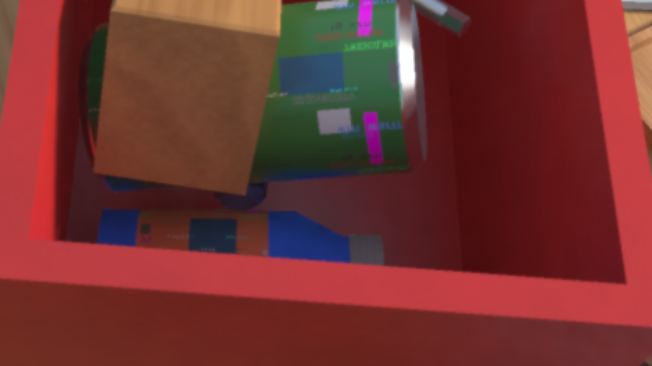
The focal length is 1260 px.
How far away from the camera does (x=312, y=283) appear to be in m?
0.362

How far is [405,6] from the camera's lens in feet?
1.482

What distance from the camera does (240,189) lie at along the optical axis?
44.5 cm

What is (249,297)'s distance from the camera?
0.357m

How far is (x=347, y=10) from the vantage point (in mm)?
450

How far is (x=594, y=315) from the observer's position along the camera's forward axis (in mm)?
372

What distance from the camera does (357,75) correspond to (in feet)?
1.434

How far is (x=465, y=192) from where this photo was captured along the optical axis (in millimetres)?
569
